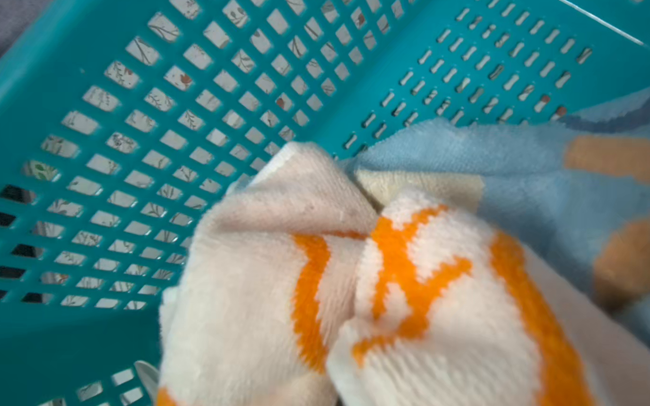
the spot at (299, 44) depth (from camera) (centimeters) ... 15.7
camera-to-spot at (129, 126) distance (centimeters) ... 13.1
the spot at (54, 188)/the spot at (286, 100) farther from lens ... spot at (286, 100)
